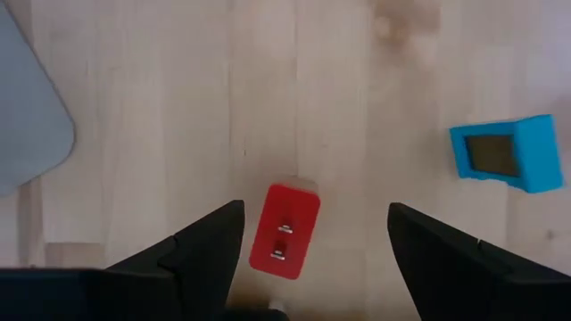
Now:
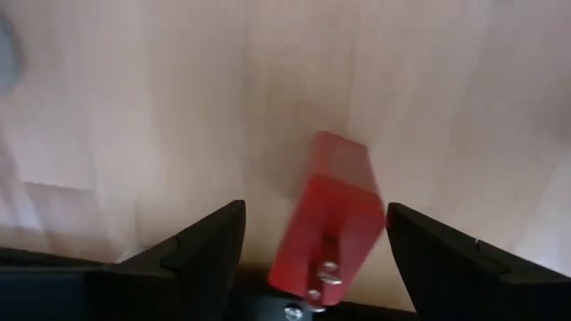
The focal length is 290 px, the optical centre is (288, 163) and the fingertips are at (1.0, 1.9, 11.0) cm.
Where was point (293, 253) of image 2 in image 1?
[265, 239]
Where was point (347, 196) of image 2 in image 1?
[295, 194]
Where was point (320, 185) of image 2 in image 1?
[278, 190]
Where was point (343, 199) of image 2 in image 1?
[293, 196]
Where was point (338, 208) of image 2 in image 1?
[291, 204]
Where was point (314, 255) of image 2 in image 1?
[277, 236]
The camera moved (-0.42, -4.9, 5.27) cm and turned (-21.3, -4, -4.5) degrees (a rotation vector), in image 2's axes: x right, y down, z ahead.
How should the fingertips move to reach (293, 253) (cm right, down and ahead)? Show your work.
In image 1: (265, 239)
Lens distortion: small
Without the rotation = (265, 239) rotated by (21.3, 4, 4.5) degrees = (284, 128)
Disparity in y = 128 - 253 = -125 px
Pixels from centre = 128 - 163 = -35 px
Depth = (focal length · move down - pixels from centre · move ahead) / disparity = (290 · (-4.9) - (-35) · 5.27) / (-125) = (-1421 - (-184.45)) / (-125) = -1236.55 / (-125) = 9.9 cm
Right of the camera = (x - centre x) · depth / focal length = (293 - 288) · 9.9 / 290 = 0.2 cm
Down from the camera = (y - centre y) · depth / focal length = (253 - 163) · 9.9 / 290 = 3.1 cm
From the fingertips = (right, down, depth) - fingertips = (0.2, 3.1, 9.9) - (1.0, 1.9, 11.0) = (-0.8, 1.2, -1.1) cm
Is that point where the fingertips would close? yes
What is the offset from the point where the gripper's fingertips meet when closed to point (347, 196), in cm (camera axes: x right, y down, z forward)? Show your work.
In image 1: (295, 194)
Lens distortion: small
Without the rotation = (295, 194) rotated by (21.3, 4, 4.5) degrees = (318, 86)
Disparity in y = 86 - 196 = -110 px
Pixels from centre = 86 - 163 = -77 px
Depth = (focal length · move down - pixels from centre · move ahead) / disparity = (290 · (-4.9) - (-77) · 5.27) / (-110) = (-1421 - (-405.79)) / (-110) = -1015.21 / (-110) = 9.2 cm
Right of the camera = (x - centre x) · depth / focal length = (347 - 288) · 9.2 / 290 = 1.9 cm
Down from the camera = (y - centre y) · depth / focal length = (196 - 163) · 9.2 / 290 = 1.0 cm
From the fingertips = (right, down, depth) - fingertips = (1.9, 1.0, 9.2) - (1.0, 1.9, 11.0) = (0.9, -0.9, -1.8) cm
Is that point where the fingertips would close? maybe
